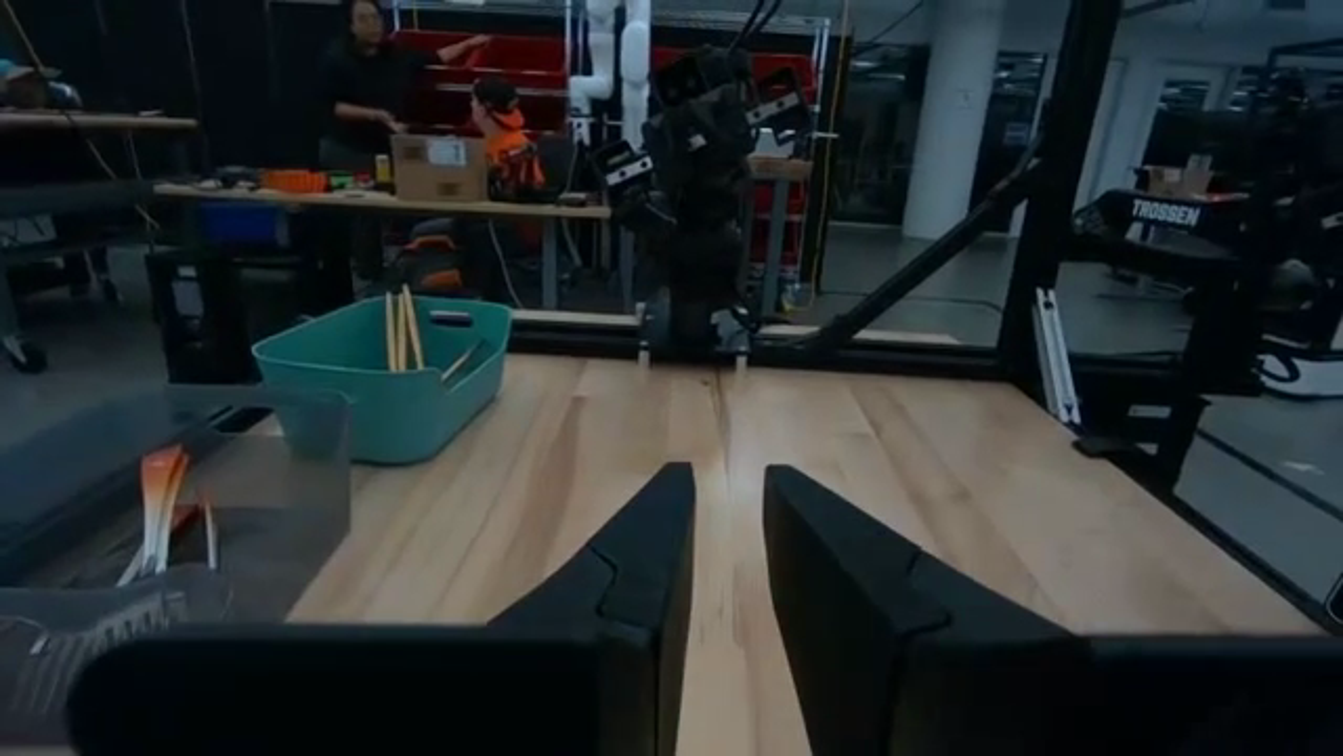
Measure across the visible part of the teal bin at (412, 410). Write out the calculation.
Real size ≈ 18.8 cm
Edges: (263, 380), (500, 380)
Size in the image = 500 - 263 = 237 px
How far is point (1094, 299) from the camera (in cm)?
467.2
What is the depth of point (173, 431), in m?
0.425
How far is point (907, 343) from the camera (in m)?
0.793
